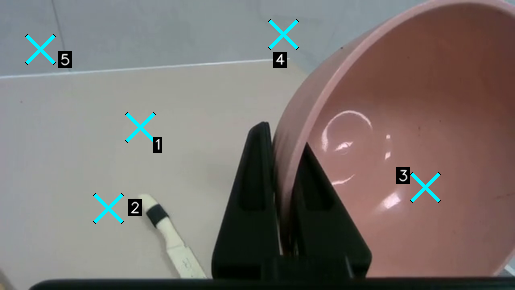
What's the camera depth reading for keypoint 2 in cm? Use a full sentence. In camera coordinates, keypoint 2 has a depth of 35.4 cm.
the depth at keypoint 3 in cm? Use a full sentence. The camera's distance to keypoint 3 comes out to 16.1 cm.
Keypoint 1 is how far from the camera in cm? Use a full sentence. The distance from the camera to keypoint 1 is 47.3 cm.
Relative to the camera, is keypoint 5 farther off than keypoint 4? no
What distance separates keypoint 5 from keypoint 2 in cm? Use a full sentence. The segment joining keypoint 5 and keypoint 2 has a length of 33.9 cm.
